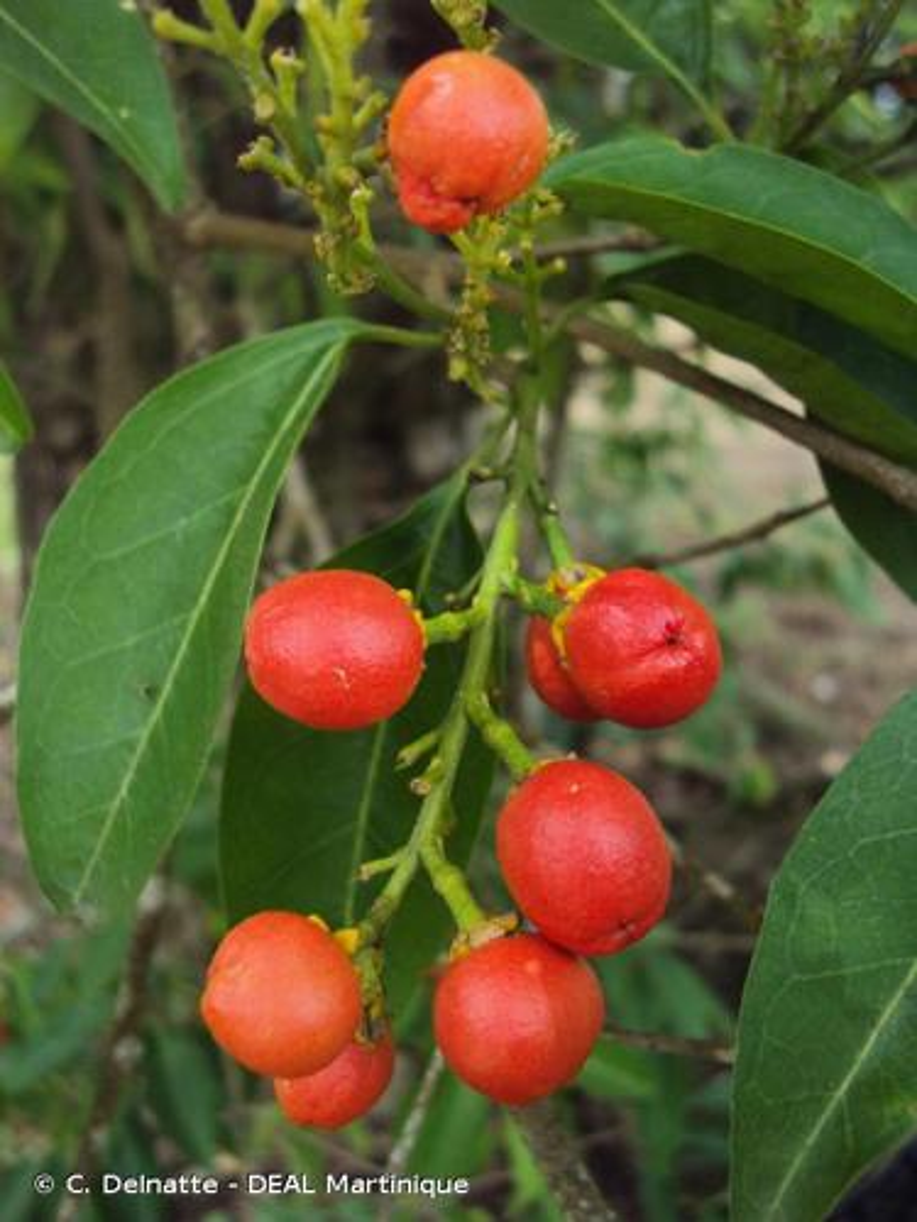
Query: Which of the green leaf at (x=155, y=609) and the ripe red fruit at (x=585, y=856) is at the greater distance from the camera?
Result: the green leaf
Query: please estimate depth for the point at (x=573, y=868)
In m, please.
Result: 0.169 metres
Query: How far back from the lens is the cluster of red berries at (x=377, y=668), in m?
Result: 0.171 metres
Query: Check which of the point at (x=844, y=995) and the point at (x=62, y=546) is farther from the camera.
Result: the point at (x=62, y=546)
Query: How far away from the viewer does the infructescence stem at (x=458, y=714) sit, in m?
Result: 0.187 metres
